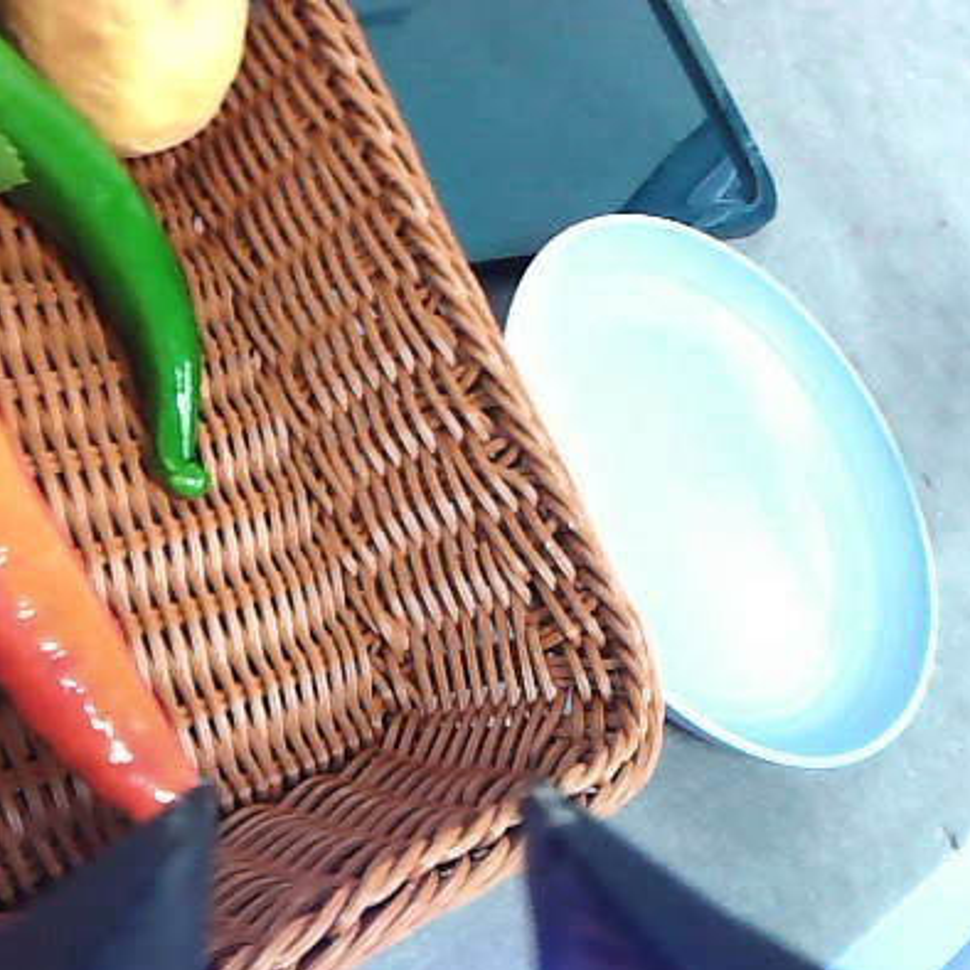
Operator check: the long green pepper near (70, 200) left or right of TCP?
Answer: left
4 inches forward along the gripper axis — would that still leave it short of the long green pepper near (70, 200)?
Answer: yep
